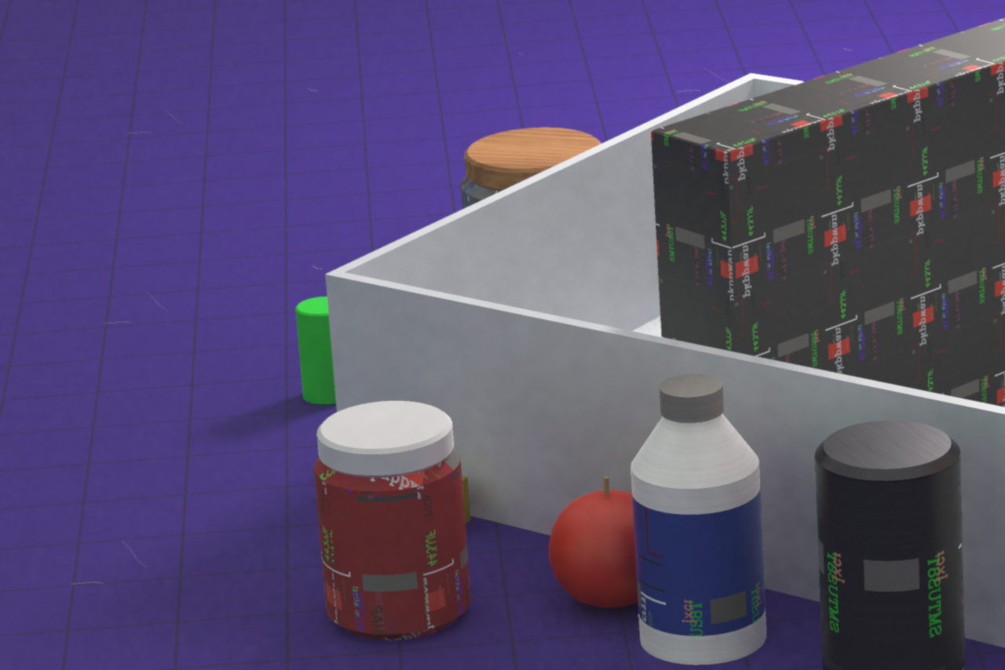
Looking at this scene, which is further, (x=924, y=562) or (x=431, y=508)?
(x=431, y=508)

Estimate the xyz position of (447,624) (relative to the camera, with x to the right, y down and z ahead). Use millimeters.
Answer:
(-27, 141, 1864)

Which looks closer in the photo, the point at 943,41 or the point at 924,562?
the point at 924,562

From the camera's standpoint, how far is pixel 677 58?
275.9cm

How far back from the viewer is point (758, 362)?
184.8 centimetres

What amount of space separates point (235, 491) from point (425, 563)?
233 mm

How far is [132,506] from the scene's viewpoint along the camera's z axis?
2039mm

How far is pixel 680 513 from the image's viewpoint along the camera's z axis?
178.6cm

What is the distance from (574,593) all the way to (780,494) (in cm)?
11.2

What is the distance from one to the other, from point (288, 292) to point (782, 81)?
0.330 m

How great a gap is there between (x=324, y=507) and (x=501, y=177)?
0.432 metres

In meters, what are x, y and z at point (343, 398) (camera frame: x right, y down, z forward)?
(-0.085, 0.034, 2.028)

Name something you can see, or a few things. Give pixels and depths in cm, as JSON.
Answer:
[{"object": "bottle", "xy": [698, 530], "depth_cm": 178.8}]

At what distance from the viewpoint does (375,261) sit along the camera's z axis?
6.653ft

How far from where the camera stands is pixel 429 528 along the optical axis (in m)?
1.838

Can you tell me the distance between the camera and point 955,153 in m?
1.984

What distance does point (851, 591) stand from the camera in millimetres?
1732

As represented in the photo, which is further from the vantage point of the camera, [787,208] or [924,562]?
[787,208]
